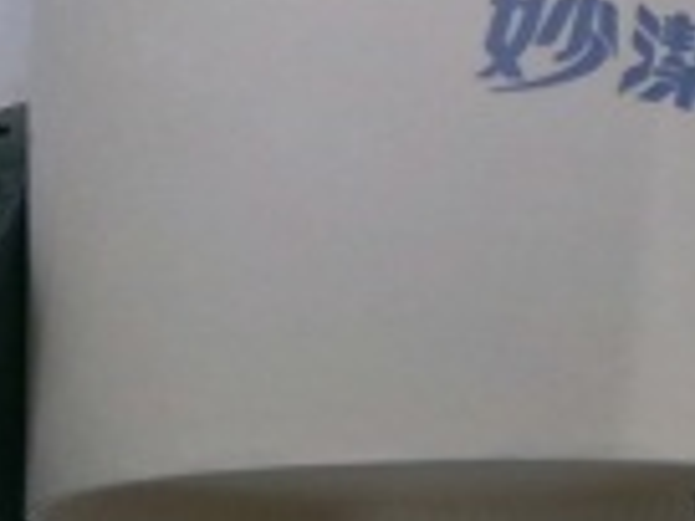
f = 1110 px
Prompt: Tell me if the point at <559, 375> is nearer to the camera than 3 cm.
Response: no

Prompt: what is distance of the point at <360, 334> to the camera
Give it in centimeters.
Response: 6.3 cm

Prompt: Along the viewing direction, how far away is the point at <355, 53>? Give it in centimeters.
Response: 6.1 cm

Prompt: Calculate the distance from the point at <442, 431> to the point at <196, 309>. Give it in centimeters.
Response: 1.5 cm

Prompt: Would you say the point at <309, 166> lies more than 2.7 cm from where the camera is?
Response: yes

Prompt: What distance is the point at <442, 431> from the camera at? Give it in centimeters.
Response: 6.3 cm

